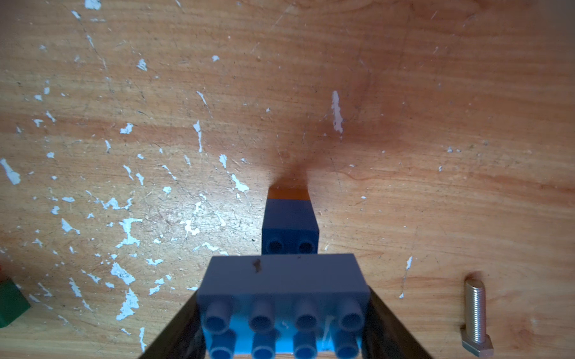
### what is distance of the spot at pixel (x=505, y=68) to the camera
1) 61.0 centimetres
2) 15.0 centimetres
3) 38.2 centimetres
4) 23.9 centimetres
2) 15.0 centimetres

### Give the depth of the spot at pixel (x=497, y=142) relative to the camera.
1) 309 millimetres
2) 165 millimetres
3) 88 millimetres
2) 165 millimetres

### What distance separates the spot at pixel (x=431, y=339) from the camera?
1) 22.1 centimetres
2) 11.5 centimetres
1) 22.1 centimetres

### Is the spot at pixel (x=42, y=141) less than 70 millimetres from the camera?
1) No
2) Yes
1) No

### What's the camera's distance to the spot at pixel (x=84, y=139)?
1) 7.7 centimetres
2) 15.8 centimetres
2) 15.8 centimetres

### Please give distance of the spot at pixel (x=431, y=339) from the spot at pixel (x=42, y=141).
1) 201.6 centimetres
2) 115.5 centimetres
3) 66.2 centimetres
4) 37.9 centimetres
4) 37.9 centimetres

